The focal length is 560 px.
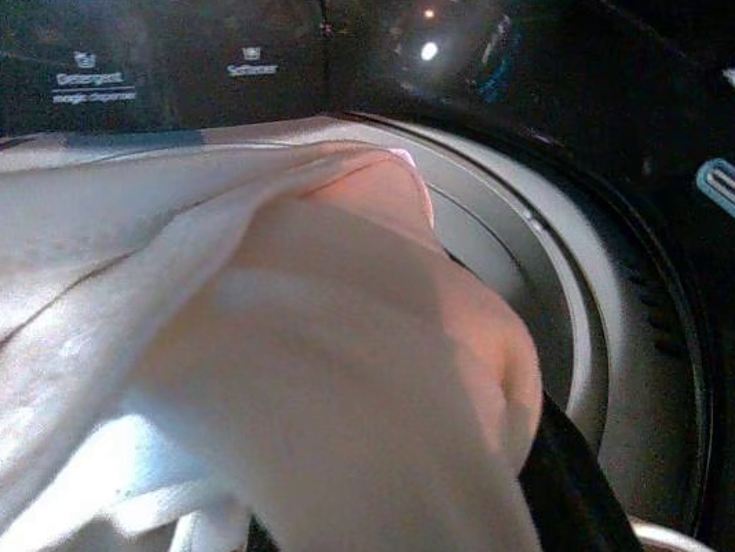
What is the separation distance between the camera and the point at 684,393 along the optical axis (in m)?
0.284

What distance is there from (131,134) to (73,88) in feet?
0.144

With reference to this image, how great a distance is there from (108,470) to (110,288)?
2.5 cm

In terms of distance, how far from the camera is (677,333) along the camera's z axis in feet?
0.970

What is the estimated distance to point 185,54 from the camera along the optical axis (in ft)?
1.161

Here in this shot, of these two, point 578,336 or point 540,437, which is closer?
point 540,437

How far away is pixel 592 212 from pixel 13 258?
35.5 centimetres

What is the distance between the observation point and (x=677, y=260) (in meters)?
0.298

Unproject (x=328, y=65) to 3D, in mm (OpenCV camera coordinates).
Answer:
(-27, -147, 387)

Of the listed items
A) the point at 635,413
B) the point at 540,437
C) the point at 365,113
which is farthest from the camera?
the point at 365,113

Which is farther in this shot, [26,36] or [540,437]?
[26,36]

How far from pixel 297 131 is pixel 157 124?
9.7 centimetres

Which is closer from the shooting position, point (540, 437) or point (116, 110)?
point (540, 437)

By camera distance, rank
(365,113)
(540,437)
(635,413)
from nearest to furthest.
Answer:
(540,437), (635,413), (365,113)

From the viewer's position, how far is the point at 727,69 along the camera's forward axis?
252 mm

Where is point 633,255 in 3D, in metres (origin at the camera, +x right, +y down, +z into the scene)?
(0.159, -0.012, 0.337)

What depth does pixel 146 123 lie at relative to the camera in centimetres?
37.7

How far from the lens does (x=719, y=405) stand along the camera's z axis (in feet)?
0.867

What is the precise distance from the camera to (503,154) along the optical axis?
418mm

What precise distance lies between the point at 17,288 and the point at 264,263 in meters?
0.035

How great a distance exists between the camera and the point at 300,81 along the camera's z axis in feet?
1.276

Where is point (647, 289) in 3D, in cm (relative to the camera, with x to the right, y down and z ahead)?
(16.0, 0.8, 32.2)

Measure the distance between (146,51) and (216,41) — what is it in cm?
4.4
